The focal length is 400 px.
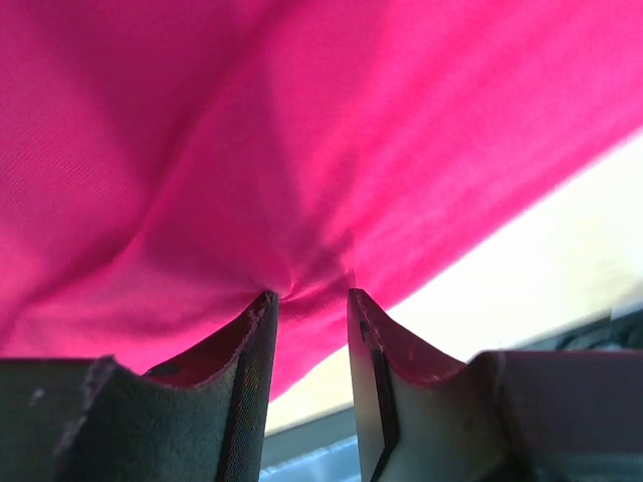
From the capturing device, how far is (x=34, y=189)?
97 mm

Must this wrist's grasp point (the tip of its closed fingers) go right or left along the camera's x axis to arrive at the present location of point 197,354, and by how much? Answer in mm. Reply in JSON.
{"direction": "left", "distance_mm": 23}

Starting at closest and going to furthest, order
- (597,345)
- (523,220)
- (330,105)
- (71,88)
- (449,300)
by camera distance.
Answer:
1. (71,88)
2. (330,105)
3. (523,220)
4. (449,300)
5. (597,345)

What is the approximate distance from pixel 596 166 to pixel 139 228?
0.548 feet

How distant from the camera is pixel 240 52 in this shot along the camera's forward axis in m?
0.091

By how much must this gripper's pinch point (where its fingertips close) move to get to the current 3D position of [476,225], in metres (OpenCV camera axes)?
(0.065, -0.025, 0.007)

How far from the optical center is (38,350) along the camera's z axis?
0.441ft

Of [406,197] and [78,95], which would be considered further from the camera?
[406,197]

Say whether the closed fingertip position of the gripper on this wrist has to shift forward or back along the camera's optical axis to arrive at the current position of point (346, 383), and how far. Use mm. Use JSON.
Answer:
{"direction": "forward", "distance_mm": 118}

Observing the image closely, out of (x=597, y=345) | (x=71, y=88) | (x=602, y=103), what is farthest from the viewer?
(x=597, y=345)

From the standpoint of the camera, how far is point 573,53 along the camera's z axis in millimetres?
118

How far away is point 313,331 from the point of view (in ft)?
0.565

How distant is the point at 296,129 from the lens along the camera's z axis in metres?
0.108

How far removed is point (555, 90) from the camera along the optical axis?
0.125 meters

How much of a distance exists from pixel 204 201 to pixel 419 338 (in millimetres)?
71

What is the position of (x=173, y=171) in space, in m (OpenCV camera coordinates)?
(-0.041, -0.020, 0.107)

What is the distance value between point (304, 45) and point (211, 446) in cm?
8.6

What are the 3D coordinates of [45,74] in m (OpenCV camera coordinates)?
(-0.057, -0.035, 0.080)

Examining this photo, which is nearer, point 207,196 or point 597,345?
point 207,196

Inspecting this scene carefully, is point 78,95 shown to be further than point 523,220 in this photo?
No

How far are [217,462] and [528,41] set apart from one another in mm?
131

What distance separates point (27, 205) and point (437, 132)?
4.57 inches

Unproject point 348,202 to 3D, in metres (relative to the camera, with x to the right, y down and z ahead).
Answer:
(0.008, -0.014, 0.131)

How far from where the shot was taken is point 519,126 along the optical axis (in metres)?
0.130

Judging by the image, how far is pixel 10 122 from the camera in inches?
3.32

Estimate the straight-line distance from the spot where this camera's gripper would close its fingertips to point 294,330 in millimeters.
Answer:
28

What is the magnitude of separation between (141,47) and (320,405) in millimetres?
263
